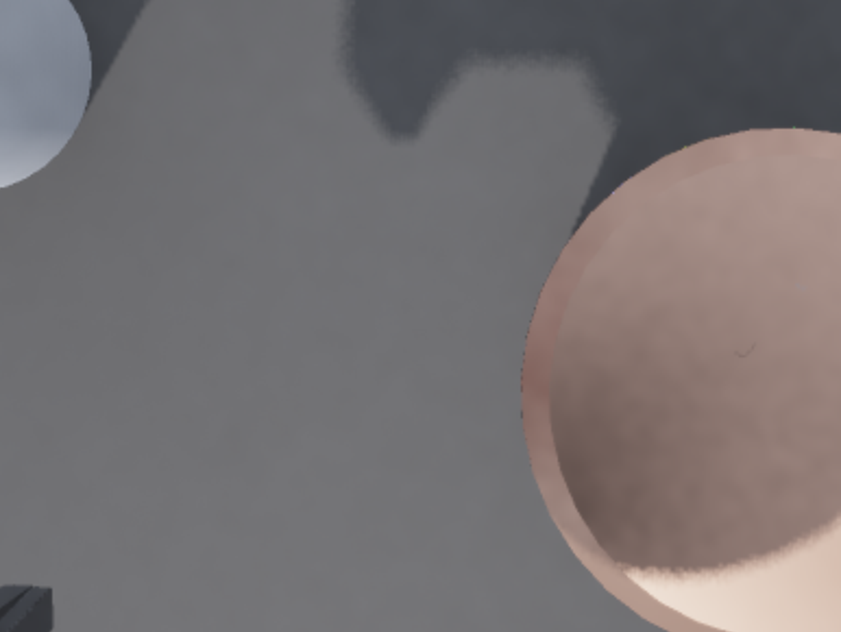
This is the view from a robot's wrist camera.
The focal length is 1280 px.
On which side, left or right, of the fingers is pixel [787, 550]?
right
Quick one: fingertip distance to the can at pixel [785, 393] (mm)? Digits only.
48
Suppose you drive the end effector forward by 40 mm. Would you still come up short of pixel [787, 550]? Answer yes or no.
no
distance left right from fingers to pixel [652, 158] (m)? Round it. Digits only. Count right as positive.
0.02
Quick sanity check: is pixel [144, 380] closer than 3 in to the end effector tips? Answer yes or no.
no
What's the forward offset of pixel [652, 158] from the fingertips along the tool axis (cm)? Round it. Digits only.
14
